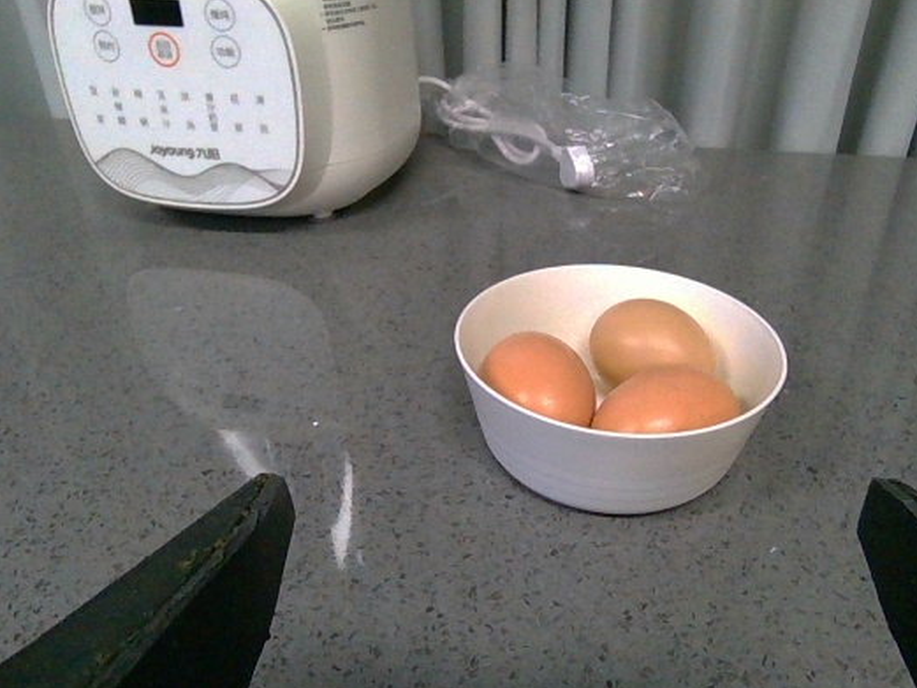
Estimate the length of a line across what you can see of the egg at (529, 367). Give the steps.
Physical size ≈ 4.3 cm
Endpoints: (491, 348), (593, 399)
Size in pixels = √((593 - 491)² + (399 - 348)²) = 114 px
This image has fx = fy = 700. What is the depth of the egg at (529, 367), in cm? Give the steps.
Depth = focal length × physical size / size in pixels = 700 × 4.3 / 114 = 26.4 cm
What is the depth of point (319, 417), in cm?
28.7
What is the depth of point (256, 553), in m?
0.089
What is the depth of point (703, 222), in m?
0.487
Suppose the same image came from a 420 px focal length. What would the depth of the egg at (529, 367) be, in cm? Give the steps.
Depth = focal length × physical size / size in pixels = 420 × 4.3 / 114 = 15.8 cm
